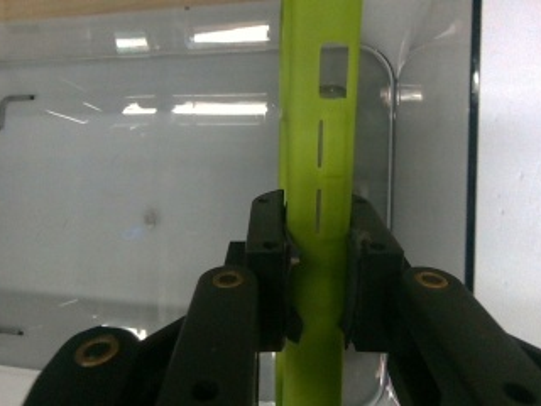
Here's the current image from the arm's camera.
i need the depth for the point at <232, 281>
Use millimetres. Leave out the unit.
72
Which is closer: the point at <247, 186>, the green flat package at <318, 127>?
green flat package at <318, 127>
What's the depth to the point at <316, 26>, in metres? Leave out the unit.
0.074
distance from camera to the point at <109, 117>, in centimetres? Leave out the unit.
18.8
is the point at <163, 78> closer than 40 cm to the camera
Yep.
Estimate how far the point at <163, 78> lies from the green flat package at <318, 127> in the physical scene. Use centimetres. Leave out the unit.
13.1
